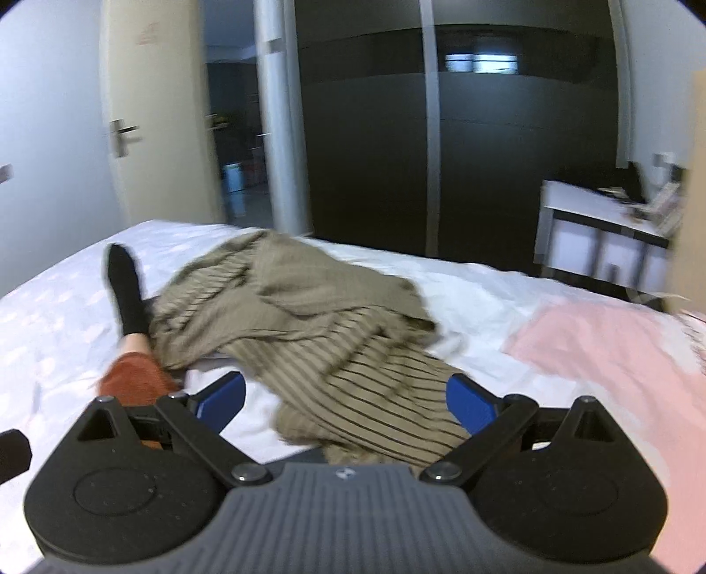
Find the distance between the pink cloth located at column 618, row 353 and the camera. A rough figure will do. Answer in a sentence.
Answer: In this image, the depth of the pink cloth located at column 618, row 353 is roughly 0.32 m.
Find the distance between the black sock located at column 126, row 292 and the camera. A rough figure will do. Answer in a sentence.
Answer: In this image, the depth of the black sock located at column 126, row 292 is roughly 0.50 m.
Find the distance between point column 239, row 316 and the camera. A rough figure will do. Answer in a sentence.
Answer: In this image, the depth of point column 239, row 316 is roughly 0.39 m.
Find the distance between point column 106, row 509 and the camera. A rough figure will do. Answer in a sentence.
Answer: In this image, the depth of point column 106, row 509 is roughly 0.04 m.
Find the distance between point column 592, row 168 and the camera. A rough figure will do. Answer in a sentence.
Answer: In this image, the depth of point column 592, row 168 is roughly 1.04 m.
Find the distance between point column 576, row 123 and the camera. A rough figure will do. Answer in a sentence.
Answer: In this image, the depth of point column 576, row 123 is roughly 1.00 m.
